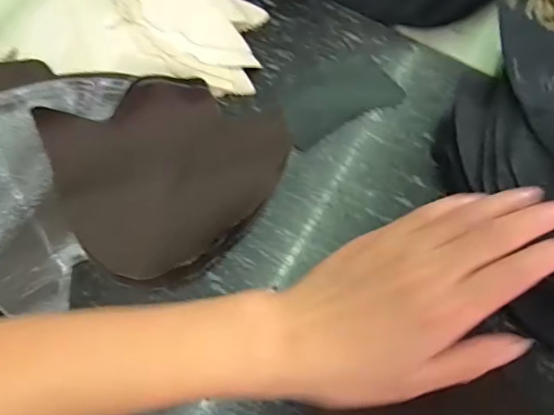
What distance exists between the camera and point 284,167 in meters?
0.339

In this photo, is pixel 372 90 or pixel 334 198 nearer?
pixel 334 198

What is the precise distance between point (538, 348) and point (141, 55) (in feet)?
1.104

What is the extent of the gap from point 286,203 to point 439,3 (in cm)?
19.9

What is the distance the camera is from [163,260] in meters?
0.310

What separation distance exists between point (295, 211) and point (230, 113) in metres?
0.090

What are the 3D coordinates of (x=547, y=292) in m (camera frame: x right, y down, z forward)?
(0.174, 0.054, 0.306)

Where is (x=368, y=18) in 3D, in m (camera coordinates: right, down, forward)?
(0.075, -0.154, 0.387)

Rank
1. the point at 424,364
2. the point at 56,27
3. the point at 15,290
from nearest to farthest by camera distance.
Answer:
the point at 424,364 → the point at 15,290 → the point at 56,27

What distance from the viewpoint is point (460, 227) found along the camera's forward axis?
236 millimetres

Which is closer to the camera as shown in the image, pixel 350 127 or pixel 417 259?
pixel 417 259

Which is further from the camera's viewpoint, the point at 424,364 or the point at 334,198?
the point at 334,198

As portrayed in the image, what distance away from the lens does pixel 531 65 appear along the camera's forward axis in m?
0.336

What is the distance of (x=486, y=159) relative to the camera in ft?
1.052

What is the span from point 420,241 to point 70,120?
25.1 centimetres

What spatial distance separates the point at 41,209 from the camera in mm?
320

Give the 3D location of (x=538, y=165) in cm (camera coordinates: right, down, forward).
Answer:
(17.0, -2.7, 31.1)

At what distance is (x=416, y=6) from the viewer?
370 mm

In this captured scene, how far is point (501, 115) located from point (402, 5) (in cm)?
11.9

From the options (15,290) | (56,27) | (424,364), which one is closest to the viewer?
(424,364)

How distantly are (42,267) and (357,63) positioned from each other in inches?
10.88

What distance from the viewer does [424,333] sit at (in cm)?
21.6

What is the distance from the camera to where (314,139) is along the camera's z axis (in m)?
0.351
